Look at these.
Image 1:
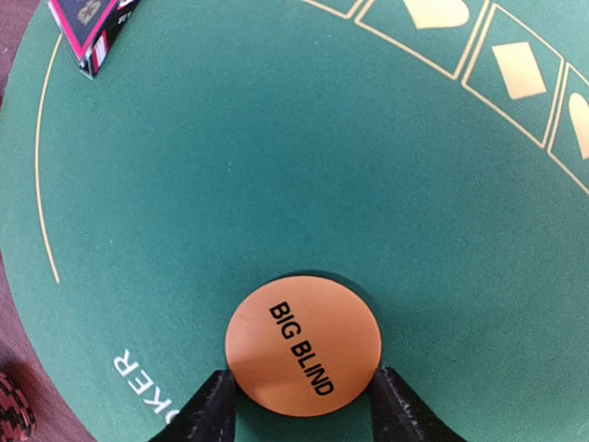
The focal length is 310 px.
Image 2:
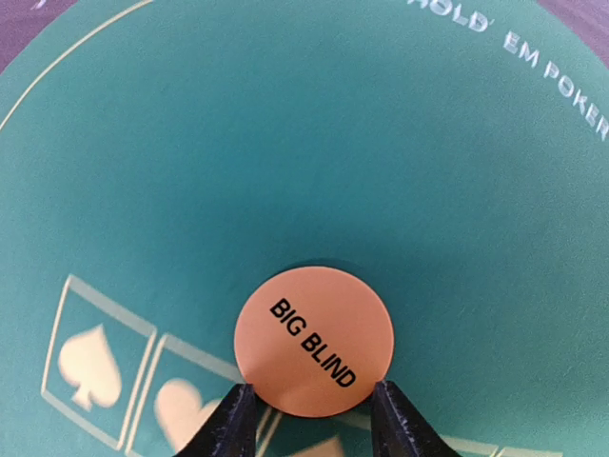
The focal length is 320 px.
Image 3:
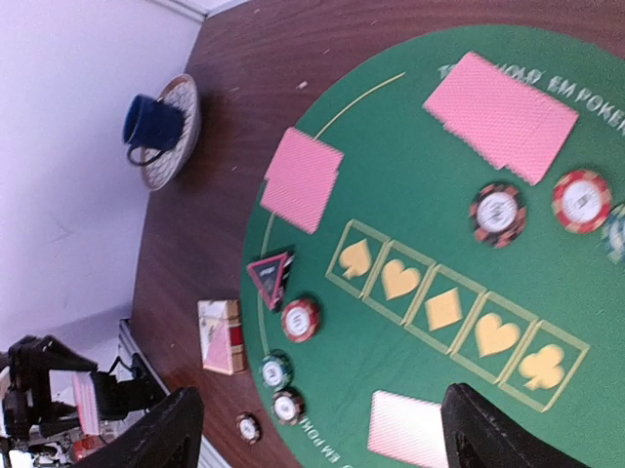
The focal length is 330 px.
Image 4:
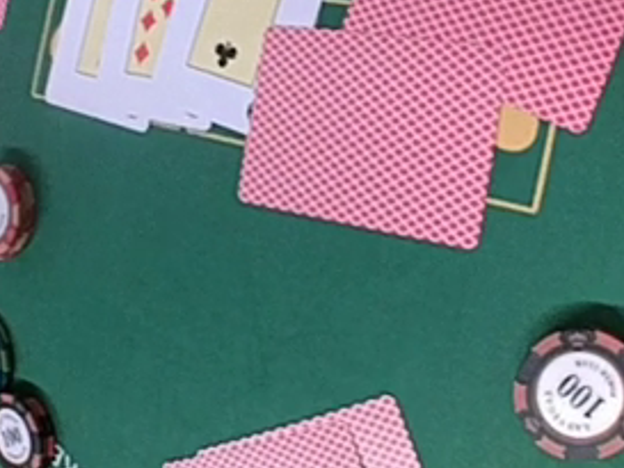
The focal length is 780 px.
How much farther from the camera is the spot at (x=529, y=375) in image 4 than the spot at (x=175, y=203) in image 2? 118 millimeters.
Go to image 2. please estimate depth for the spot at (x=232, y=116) 105 millimeters.
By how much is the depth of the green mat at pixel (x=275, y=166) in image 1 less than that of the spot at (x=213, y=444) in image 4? 190 millimeters.
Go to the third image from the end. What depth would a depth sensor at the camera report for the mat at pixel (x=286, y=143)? 104 millimeters.
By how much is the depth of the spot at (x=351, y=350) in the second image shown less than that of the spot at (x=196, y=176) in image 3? 394 millimeters.
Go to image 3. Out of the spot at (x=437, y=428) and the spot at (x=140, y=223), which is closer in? The spot at (x=437, y=428).
